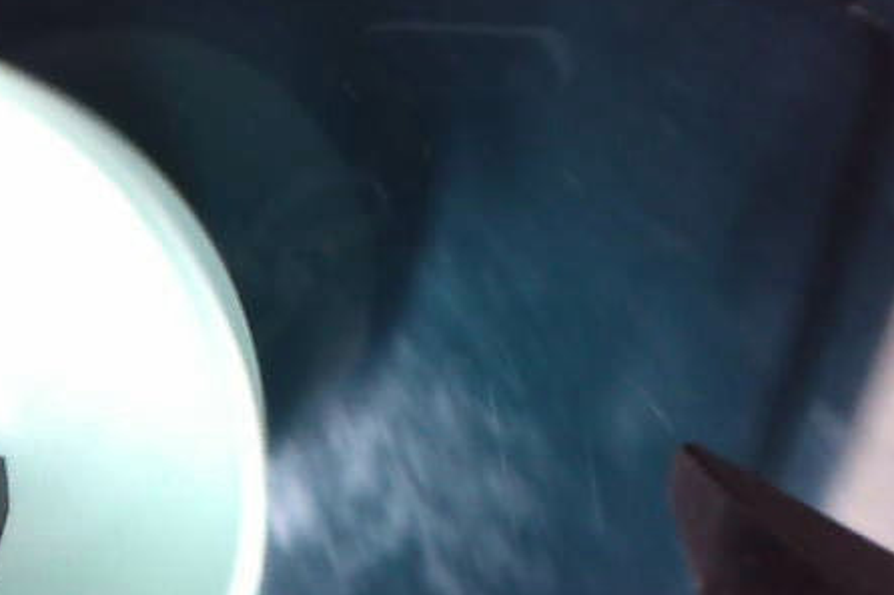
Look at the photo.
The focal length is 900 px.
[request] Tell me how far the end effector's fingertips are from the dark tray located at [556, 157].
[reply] Estimated at 71 mm.
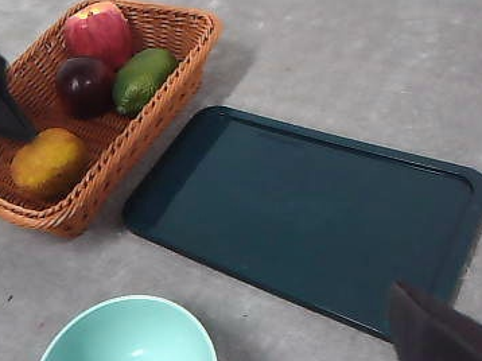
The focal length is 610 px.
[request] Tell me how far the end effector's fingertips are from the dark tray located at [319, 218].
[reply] Estimated at 386 mm.
